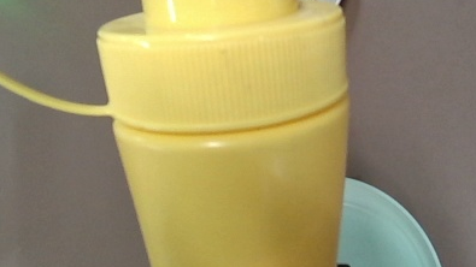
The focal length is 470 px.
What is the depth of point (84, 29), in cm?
61.4
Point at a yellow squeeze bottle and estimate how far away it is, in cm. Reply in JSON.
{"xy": [224, 76], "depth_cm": 9.1}
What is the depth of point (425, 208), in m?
0.383
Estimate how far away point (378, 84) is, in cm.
43.2
